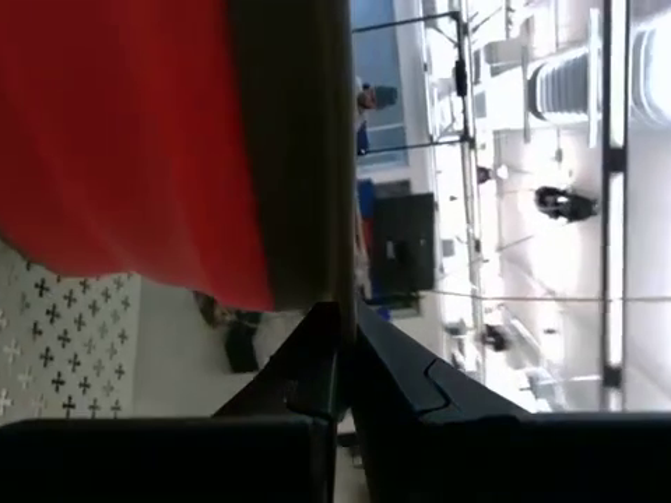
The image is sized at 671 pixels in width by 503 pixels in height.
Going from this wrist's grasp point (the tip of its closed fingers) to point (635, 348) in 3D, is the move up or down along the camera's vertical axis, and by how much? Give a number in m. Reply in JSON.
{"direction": "down", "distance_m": 0.566}

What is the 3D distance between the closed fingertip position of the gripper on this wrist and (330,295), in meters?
0.010

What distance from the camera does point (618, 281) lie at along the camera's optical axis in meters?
2.823

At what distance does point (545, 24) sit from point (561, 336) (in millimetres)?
2220

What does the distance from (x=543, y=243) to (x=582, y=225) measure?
0.402m

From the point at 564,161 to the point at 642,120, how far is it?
0.744 metres

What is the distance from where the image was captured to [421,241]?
2.720 m

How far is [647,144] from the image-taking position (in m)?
2.536

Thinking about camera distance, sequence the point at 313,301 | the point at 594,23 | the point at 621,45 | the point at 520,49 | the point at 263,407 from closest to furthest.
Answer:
the point at 263,407
the point at 313,301
the point at 621,45
the point at 594,23
the point at 520,49

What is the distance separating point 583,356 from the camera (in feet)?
10.812

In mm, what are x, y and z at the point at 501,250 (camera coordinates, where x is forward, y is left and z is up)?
(3893, -1374, 6)

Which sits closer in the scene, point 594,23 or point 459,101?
point 594,23

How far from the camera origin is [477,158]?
12.493 ft

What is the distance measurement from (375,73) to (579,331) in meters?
2.510

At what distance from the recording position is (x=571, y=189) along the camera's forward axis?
326.2cm

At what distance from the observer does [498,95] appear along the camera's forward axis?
12.251 feet

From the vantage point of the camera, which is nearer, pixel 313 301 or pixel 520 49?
pixel 313 301

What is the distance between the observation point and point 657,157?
2506 mm

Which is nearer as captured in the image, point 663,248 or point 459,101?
point 663,248

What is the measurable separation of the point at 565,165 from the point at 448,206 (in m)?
0.927

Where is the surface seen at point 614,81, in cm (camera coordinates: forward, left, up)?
(251.8, -149.1, 91.1)

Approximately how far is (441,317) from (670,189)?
193.7 cm

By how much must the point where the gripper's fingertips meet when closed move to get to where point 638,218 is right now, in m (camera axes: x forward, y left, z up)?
(2.555, -1.700, 0.204)

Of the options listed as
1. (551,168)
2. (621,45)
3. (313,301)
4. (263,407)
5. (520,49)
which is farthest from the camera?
(520,49)

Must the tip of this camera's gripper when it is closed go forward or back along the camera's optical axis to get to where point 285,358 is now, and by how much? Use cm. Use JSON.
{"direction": "back", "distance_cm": 3.4}

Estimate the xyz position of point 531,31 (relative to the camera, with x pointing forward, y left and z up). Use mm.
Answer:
(3414, -1436, 1616)

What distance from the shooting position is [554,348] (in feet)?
11.704
